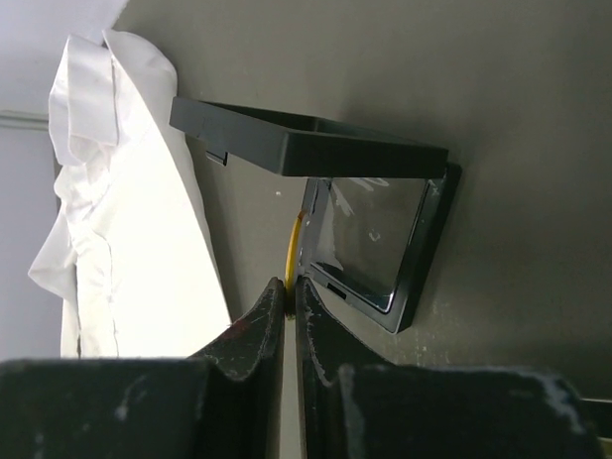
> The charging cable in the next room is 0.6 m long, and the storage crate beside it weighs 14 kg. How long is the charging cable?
0.6 m
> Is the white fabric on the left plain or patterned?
plain
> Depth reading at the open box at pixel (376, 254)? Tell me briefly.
The open box at pixel (376, 254) sits about 0.163 meters away.
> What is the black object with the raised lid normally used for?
holding or storing things
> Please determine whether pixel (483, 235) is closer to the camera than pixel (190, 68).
Yes.
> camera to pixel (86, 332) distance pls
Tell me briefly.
Approximately 0.603 meters.
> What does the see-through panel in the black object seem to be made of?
clear plastic
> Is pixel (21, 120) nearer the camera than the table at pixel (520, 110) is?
No.
